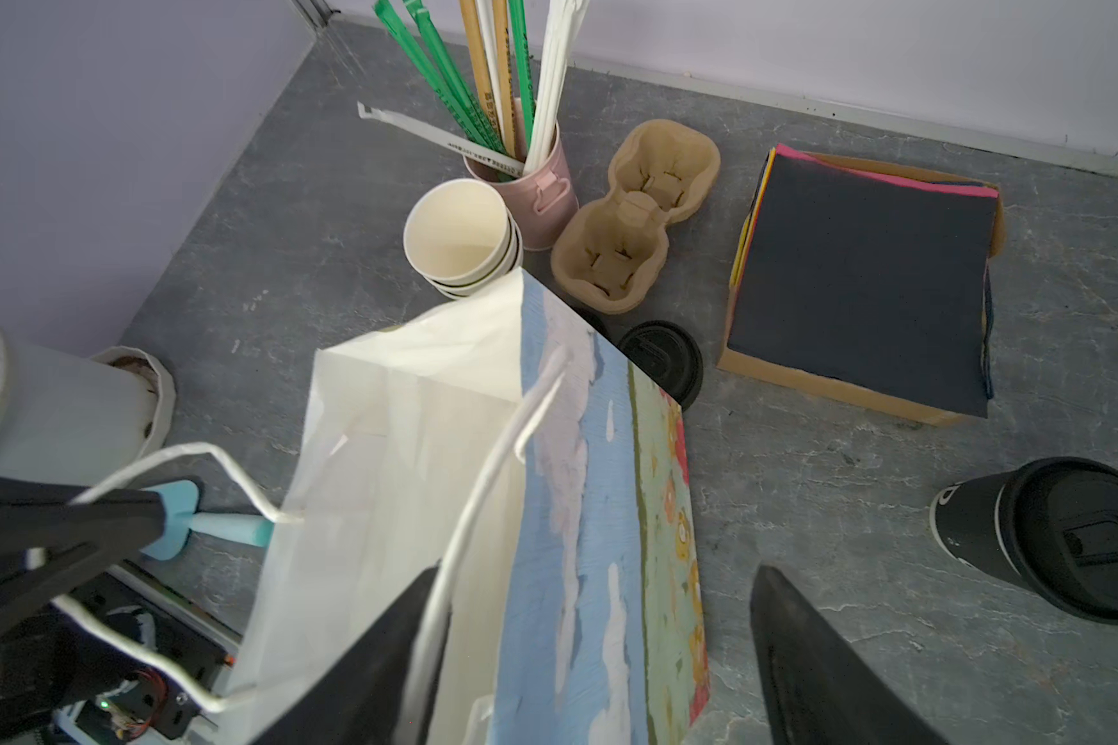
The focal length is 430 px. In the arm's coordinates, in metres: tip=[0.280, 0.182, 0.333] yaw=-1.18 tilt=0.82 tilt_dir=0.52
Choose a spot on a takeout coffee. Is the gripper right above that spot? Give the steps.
Takeout coffee: at (1054, 541)
Spot straight below the gripper: (628, 546)
Gap right in the image: about 0.246 m
Gap up in the image: about -0.002 m
Image right, in the arm's axes = (cos(yaw), sin(yaw)) = (cos(-1.18), sin(-1.18)) = (0.381, -0.925)
Image up, in the arm's axes = (-sin(yaw), cos(yaw)) = (0.925, 0.381)
Move = gap right * image right + gap up * image up = 0.246 * (0.381, -0.925) + (-0.002) * (0.925, 0.381) = (0.092, -0.228) m
Goal = tip + move = (0.280, 0.182) + (0.092, -0.228) = (0.372, -0.046) m
Length of the move = sqrt(0.092^2 + (-0.228)^2) = 0.246 m
Lined up (within 0.02 m)? 0.246 >= 0.02, so no
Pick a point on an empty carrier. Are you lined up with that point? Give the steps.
Empty carrier: at (634, 221)
Spot straight below the gripper: (628, 546)
Gap right in the image: about 0.006 m
Gap up in the image: about 0.271 m
Image right, in the arm's axes = (cos(yaw), sin(yaw)) = (cos(-1.18), sin(-1.18)) = (0.381, -0.925)
Image up, in the arm's axes = (-sin(yaw), cos(yaw)) = (0.925, 0.381)
Move = gap right * image right + gap up * image up = 0.006 * (0.381, -0.925) + 0.271 * (0.925, 0.381) = (0.253, 0.098) m
Goal = tip + move = (0.280, 0.182) + (0.253, 0.098) = (0.533, 0.280) m
Length of the move = sqrt(0.253^2 + 0.098^2) = 0.271 m
Lined up (within 0.02 m)? 0.271 >= 0.02, so no
